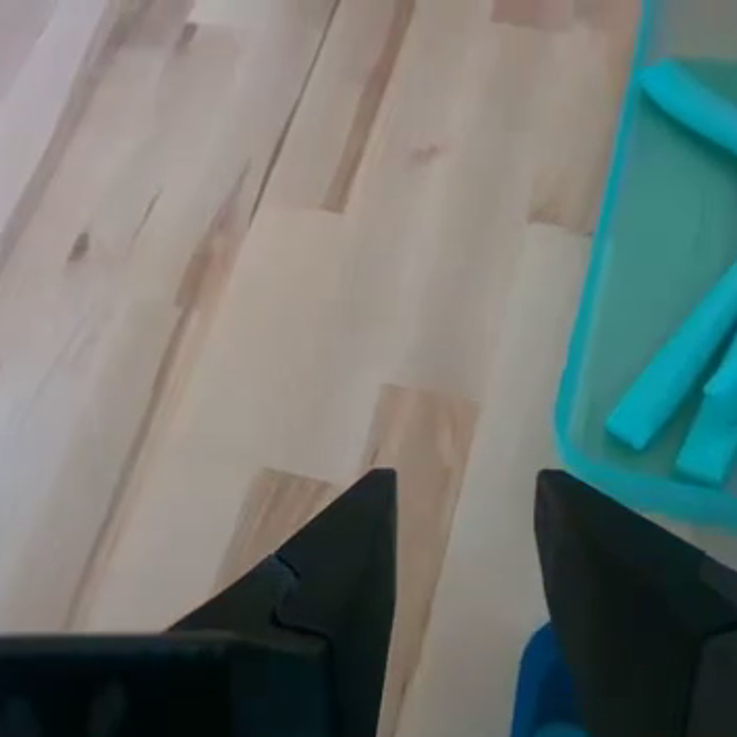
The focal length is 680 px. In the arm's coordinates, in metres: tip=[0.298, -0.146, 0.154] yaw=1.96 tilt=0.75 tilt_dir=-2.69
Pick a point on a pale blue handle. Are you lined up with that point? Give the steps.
Pale blue handle: at (688, 102)
Going straight down, the gripper lands at: (460, 592)
Error right in the picture ≈ 0.114 m
Error up in the picture ≈ 0.214 m
Picture right, in the arm's axes = (cos(yaw), sin(yaw)) = (cos(1.96), sin(1.96)) = (-0.379, 0.925)
Picture up, in the arm's axes = (-sin(yaw), cos(yaw)) = (-0.925, -0.379)
Move = error right × picture right + error up × picture up = 0.114 × (-0.379, 0.925) + 0.214 × (-0.925, -0.379) = (-0.241, 0.024) m
Target = tip + move = (0.298, -0.146) + (-0.241, 0.024) = (0.057, -0.122) m
Length of the move = √((-0.241)² + 0.024²) = 0.242 m
Lined up (within 0.02 m)? 0.242 ≥ 0.02, so no
